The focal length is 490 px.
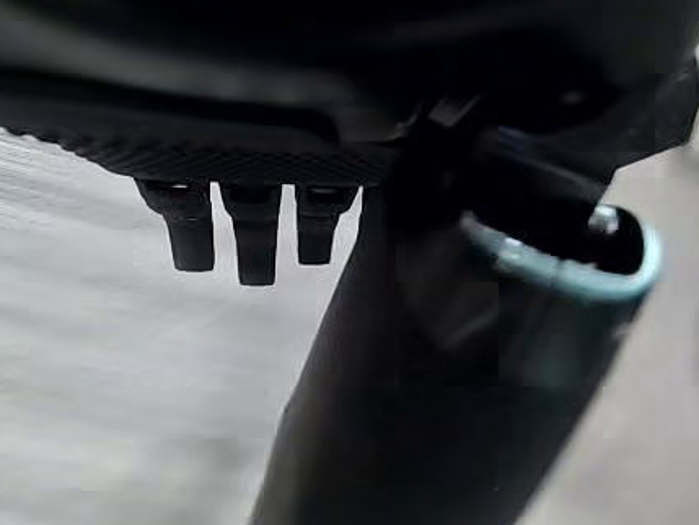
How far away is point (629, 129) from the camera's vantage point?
0.071m

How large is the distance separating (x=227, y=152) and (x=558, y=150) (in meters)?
0.049

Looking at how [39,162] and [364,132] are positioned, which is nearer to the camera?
[364,132]

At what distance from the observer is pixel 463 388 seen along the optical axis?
0.268ft

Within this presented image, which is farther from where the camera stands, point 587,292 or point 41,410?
point 41,410

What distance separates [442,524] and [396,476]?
13 mm

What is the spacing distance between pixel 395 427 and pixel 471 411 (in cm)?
1.4

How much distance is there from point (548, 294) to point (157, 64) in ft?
0.200

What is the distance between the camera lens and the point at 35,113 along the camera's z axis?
0.063 metres

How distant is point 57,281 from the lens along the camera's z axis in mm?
544

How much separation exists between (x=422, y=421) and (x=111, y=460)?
54.5 cm

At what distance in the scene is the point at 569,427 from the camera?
8.6 cm

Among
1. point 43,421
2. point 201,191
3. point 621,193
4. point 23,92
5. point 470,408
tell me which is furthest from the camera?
point 621,193

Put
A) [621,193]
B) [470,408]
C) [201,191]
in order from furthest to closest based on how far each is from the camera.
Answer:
[621,193] → [201,191] → [470,408]

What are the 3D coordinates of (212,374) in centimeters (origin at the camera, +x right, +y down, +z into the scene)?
(-15.9, 12.9, 55.6)

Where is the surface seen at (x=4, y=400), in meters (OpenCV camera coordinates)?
(-0.378, 0.151, 0.510)

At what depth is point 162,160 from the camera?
7.8 cm

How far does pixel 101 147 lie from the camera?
2.87 inches

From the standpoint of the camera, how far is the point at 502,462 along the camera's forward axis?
3.41 inches

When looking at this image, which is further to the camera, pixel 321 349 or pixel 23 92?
pixel 321 349

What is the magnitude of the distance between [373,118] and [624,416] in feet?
2.319

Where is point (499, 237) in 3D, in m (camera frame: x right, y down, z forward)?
(0.022, -0.004, 0.074)

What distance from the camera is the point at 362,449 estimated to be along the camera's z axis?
0.304ft
